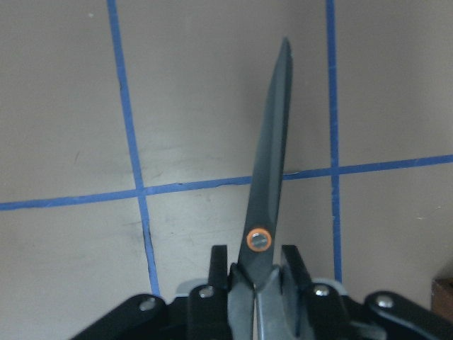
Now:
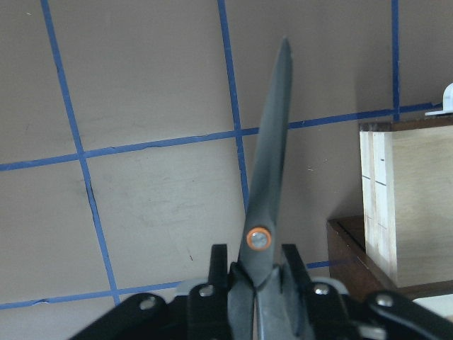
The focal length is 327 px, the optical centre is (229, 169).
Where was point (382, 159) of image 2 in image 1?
out of view
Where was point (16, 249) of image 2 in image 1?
[50, 302]
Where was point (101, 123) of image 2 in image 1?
[168, 154]
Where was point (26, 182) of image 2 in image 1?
[69, 222]
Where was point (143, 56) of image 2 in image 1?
[227, 74]
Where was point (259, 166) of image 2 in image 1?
moved
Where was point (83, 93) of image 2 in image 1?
[149, 117]
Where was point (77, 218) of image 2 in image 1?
[129, 267]
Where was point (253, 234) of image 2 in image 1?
moved
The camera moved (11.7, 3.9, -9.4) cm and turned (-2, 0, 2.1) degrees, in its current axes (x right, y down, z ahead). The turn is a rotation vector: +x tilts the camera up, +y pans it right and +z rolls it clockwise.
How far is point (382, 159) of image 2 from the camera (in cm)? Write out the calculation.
Match in image 1: out of view, so can't triangulate
Depth ≈ 35.5 cm
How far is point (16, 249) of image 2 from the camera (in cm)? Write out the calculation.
Match in image 1: (50, 302)
Lens distortion: small
With the camera's turn undone = (50, 302) rotated by (2, 0, -2.1) degrees = (57, 295)
Shift in y = 295 − 249 = 46 px
Pixels from centre = 295 − 169 = 126 px
Depth = (focal length × move down − pixels from centre × move ahead) ÷ shift = (327 × 3.9 − 126 × (-9.4)) ÷ 46 = (1275.3 − (-1184.4)) ÷ 46 = 2459.7 ÷ 46 = 53.5 cm
